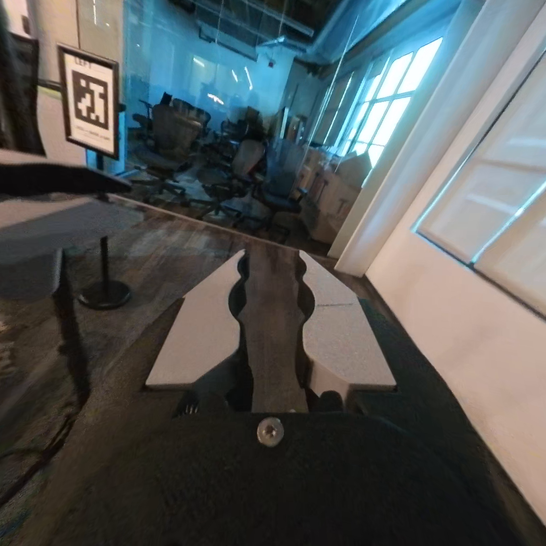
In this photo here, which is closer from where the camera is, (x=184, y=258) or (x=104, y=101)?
(x=104, y=101)

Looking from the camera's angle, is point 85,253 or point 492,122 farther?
point 492,122

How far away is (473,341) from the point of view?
1.510m

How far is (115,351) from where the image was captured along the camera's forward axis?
42.98 inches

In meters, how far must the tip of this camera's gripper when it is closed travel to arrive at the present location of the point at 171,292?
1.552

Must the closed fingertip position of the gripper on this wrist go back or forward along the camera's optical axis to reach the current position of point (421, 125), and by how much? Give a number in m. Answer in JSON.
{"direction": "forward", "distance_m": 1.853}

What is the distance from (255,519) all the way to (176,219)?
8.817 feet

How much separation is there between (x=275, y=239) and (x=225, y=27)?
4.832 meters

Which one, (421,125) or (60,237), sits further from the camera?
(421,125)

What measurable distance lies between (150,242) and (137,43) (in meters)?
2.944

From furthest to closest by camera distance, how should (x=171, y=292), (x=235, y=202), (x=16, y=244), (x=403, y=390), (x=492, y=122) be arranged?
1. (x=235, y=202)
2. (x=492, y=122)
3. (x=171, y=292)
4. (x=16, y=244)
5. (x=403, y=390)

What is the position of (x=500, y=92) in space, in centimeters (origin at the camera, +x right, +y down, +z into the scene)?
(176.8, -140.5, 178.3)

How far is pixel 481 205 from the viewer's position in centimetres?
177.2

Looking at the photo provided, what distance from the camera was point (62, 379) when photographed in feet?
3.042

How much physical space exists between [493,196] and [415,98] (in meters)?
1.194

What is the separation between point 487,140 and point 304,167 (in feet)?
7.696

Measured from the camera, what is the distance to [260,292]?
1879 mm

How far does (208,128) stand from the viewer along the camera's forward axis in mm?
4464

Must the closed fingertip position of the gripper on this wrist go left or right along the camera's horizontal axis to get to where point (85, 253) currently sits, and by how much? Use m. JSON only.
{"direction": "left", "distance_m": 1.276}

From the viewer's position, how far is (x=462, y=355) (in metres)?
1.548

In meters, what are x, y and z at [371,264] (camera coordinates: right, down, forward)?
(1.178, -0.097, 2.731)

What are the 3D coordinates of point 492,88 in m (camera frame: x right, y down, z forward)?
(1.761, -1.478, 1.838)

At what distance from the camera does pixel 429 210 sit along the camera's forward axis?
2214 mm

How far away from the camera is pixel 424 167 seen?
2182mm

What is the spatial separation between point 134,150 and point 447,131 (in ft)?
9.974

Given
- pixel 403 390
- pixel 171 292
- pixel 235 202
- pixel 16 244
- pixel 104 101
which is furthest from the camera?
pixel 235 202

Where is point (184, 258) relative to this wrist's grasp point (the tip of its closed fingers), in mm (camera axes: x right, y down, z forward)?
(-732, -106, 1748)
